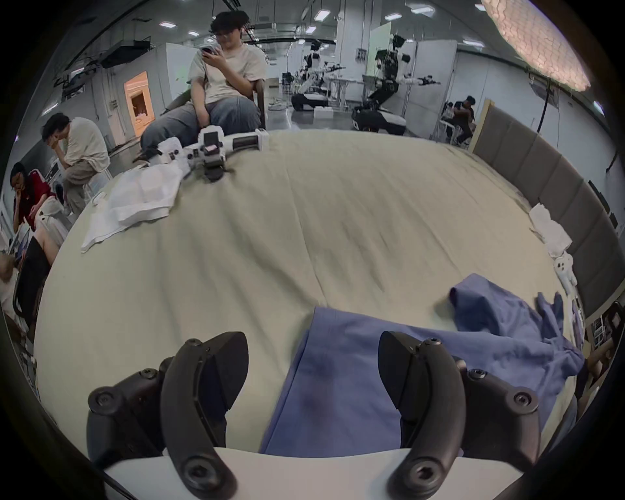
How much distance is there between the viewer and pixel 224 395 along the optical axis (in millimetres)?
62

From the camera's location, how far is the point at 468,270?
213 mm

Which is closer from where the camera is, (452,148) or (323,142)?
(323,142)

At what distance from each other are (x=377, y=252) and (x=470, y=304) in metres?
0.14

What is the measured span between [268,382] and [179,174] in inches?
17.06

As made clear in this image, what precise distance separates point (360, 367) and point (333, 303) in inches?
2.70

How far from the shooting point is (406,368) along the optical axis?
0.229 ft

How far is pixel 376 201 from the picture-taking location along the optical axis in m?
0.30

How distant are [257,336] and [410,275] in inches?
7.33

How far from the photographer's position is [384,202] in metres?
0.30

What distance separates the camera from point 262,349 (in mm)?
148

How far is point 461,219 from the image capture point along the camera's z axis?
0.29 meters

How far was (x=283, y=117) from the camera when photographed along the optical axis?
2649 mm

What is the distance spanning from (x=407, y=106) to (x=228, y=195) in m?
3.54

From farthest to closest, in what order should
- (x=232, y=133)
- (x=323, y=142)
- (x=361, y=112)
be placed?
(x=361, y=112), (x=232, y=133), (x=323, y=142)

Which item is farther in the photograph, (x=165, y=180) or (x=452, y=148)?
(x=452, y=148)

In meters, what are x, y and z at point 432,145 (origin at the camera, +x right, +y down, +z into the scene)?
(0.527, -0.464, 0.616)

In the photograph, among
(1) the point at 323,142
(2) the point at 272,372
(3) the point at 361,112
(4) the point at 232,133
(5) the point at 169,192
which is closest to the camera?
(2) the point at 272,372

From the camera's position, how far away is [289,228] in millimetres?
246

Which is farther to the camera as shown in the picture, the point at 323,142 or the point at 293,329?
the point at 323,142

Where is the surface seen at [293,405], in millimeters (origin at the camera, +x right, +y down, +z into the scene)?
(-16, 128, 117)

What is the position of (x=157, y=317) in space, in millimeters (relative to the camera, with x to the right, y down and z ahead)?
(-179, 77, 153)

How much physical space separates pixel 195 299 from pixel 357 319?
0.17 meters
